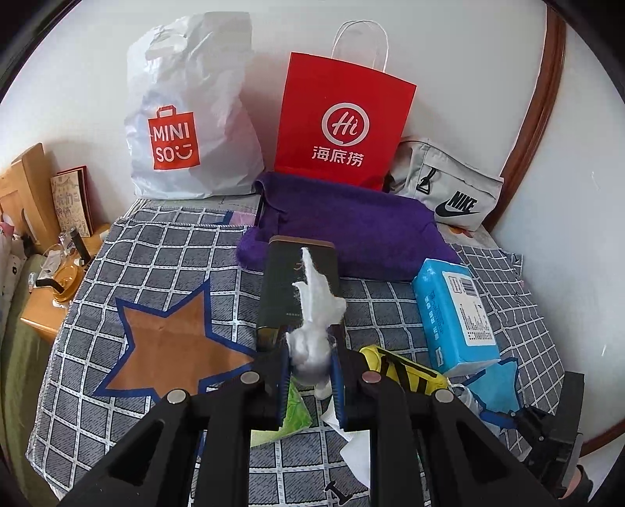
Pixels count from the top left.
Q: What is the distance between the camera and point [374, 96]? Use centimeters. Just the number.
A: 32.2
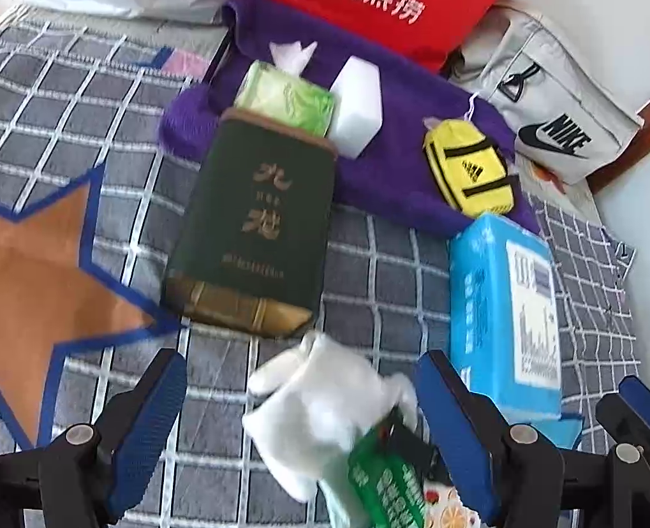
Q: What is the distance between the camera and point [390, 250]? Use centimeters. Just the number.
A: 31.1
